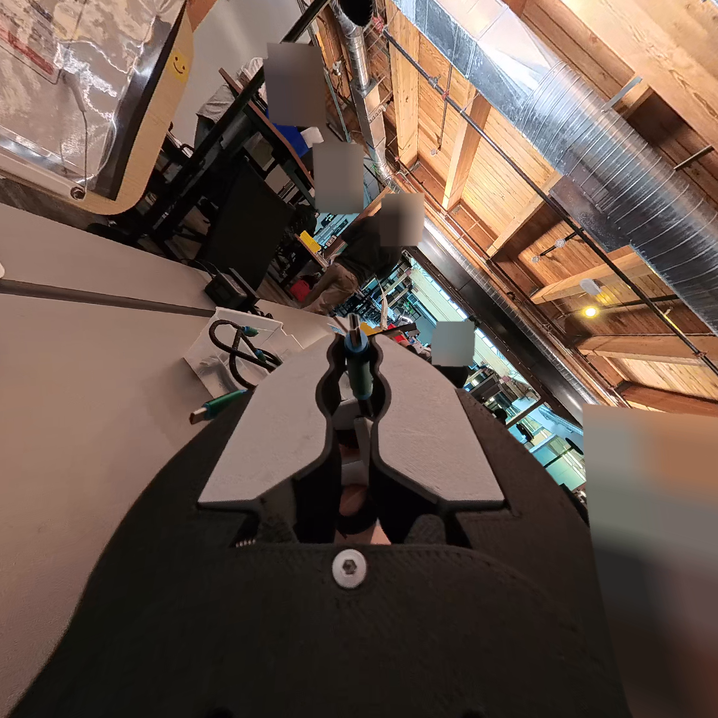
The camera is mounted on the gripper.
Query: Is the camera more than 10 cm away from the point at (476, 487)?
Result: Nope
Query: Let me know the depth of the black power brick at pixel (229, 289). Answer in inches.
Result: Approximately 27.5 in
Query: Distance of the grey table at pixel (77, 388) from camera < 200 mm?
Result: Nope
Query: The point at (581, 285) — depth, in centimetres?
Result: Approximately 386.7 cm
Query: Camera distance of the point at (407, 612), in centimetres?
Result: Approximately 4.5 cm
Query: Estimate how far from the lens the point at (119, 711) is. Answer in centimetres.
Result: Approximately 3.7 cm
